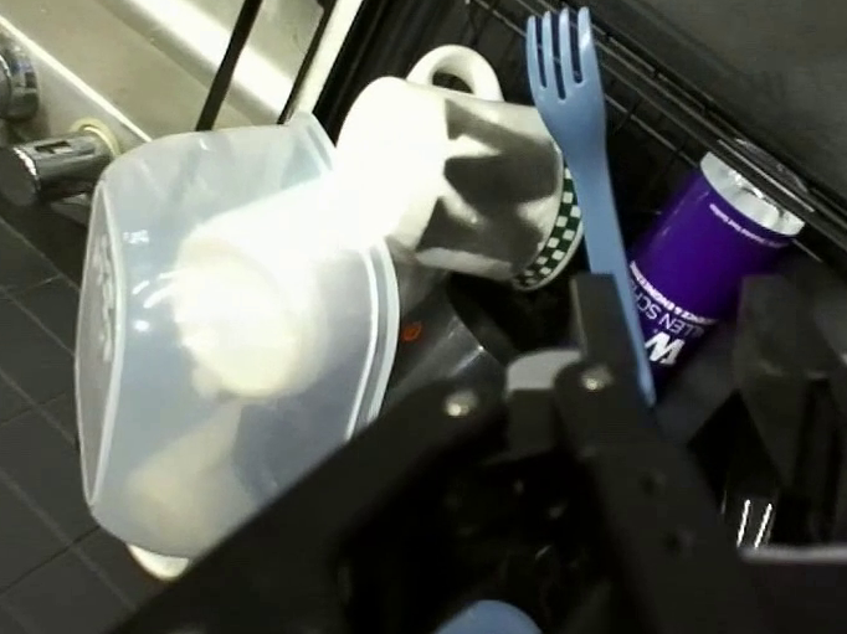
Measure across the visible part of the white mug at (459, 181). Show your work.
True span ≈ 10.7 cm
Endpoints: (400, 78), (521, 288)
Span in the image = √((521 − 400)² + (288 − 78)²) = 242 px
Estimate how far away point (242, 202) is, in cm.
38.7
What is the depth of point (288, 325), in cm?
35.3
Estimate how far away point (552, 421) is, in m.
0.12
